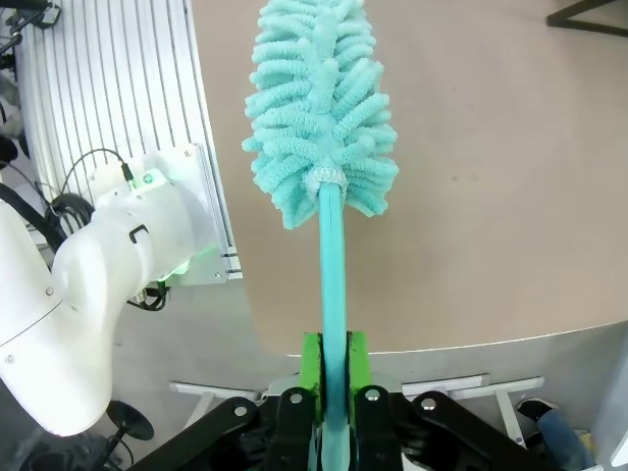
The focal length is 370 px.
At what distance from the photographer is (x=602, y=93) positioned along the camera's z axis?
0.294 m

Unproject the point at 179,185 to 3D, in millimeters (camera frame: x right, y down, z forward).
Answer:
(-207, -79, 550)

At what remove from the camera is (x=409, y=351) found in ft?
1.511

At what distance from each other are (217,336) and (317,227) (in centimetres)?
118.6

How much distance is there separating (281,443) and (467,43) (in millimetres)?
380

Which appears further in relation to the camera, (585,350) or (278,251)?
(585,350)

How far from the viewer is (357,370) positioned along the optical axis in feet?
0.382

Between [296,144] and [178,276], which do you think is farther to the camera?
[178,276]

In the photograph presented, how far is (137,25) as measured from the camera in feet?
1.571

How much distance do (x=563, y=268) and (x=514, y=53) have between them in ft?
0.816

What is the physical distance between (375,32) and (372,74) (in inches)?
9.22

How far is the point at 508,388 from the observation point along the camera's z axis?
1.342 m

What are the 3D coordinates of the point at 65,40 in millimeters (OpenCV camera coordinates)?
(-445, -359, 499)

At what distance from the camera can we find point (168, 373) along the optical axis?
1633 millimetres

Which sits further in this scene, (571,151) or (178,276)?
(178,276)

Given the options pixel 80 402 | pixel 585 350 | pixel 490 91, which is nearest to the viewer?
pixel 80 402

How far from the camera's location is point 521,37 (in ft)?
0.990

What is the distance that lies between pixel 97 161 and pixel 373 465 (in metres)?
0.666

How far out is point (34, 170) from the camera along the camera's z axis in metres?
0.597

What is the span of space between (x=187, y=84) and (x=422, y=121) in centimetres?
34.7

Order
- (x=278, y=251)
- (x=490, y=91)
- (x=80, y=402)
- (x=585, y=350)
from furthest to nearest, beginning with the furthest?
(x=585, y=350), (x=278, y=251), (x=490, y=91), (x=80, y=402)

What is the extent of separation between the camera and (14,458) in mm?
1285

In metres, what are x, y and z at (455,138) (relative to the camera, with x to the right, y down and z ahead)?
(0.147, -0.102, 0.360)
